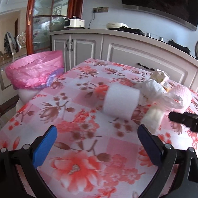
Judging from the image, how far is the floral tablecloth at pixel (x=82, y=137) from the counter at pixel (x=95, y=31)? I get 76.6 cm.
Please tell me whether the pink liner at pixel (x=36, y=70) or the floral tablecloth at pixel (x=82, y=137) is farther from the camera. The pink liner is further.
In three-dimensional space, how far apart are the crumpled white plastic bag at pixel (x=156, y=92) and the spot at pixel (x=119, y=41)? 57.2 cm
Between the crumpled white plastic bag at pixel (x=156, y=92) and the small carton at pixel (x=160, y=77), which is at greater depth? The small carton is the farther one.
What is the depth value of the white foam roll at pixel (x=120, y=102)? Depth: 18.7 cm.
